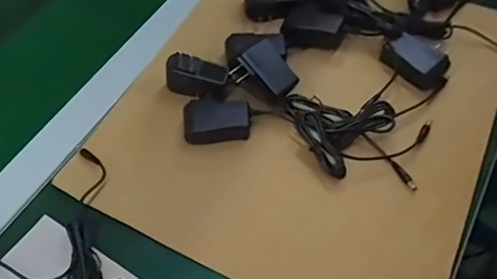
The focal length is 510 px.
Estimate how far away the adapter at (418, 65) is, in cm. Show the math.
Opposite edges: (386, 41), (440, 83)
Physical span ~ 8.2 cm
Span in pixels = sqrt((440 - 386)**2 + (83 - 41)**2) = 68 px
Distance = focal length * physical span / span in pixels = 510 * 8.2 / 68 = 61.5 cm
